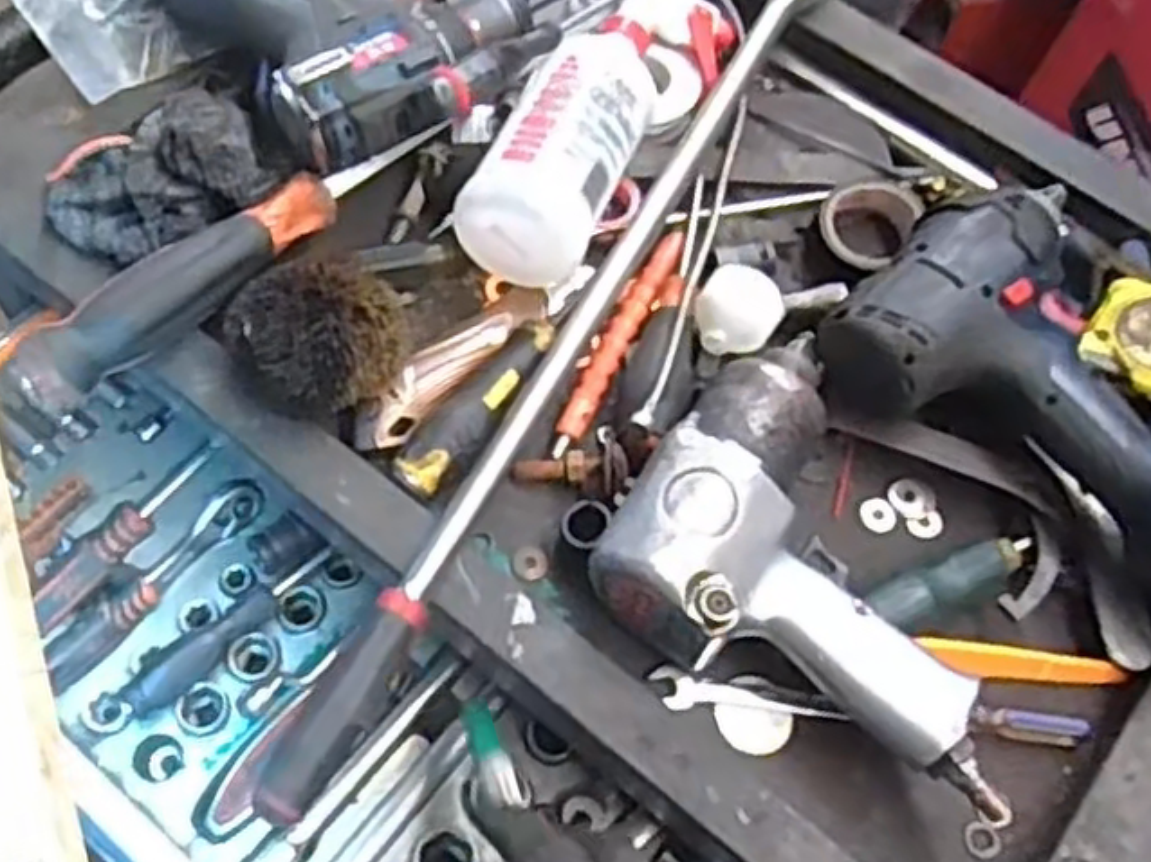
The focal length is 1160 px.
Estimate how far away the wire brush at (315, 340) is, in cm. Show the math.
Edges: (221, 336), (408, 336)
Physical size across the line of sight ≈ 9.3 cm
Apparent size = 408 - 221 = 187 px
Distance = focal length · physical size / apparent size = 1160 · 9.3 / 187 = 57.7 cm
